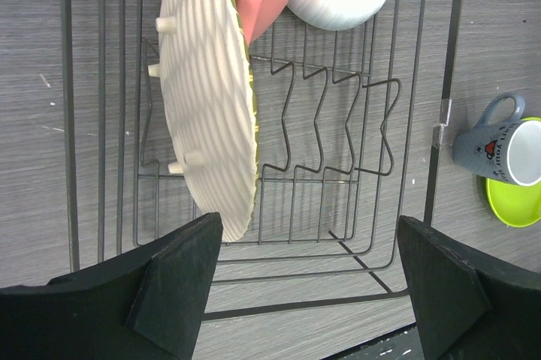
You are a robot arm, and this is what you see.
from the fingertips, is the dish rack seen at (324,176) under 10 cm away
True or false? Answer: False.
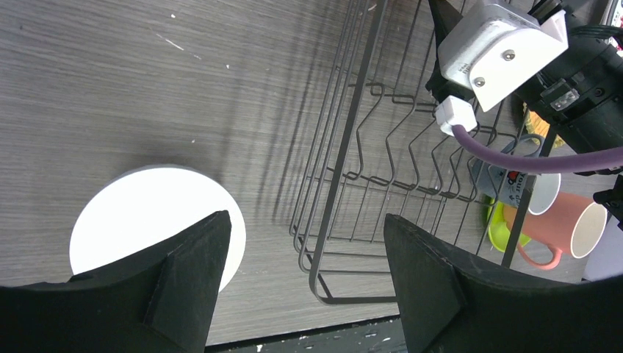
from the fingertips, is the pink mug under 90 cm away
True or false? Answer: True.
